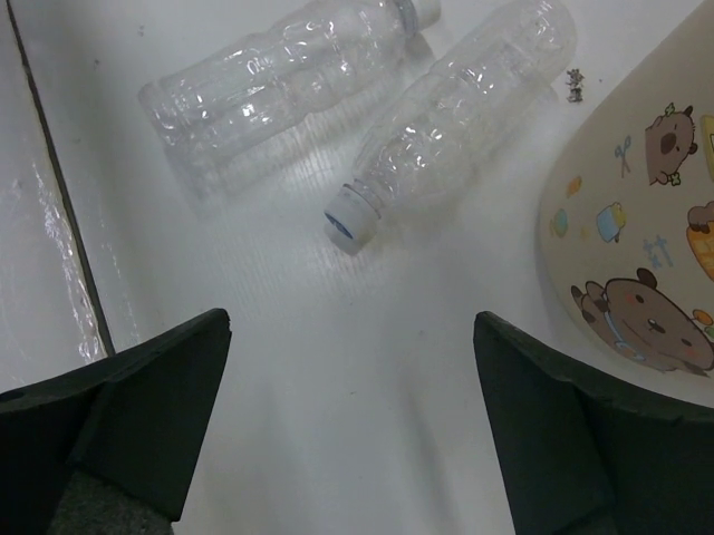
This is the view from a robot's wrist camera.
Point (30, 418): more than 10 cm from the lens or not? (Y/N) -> N
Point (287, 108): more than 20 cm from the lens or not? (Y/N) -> Y
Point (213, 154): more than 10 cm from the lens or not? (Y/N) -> Y
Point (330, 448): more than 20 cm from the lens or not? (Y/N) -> Y
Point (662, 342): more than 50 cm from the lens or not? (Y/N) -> N
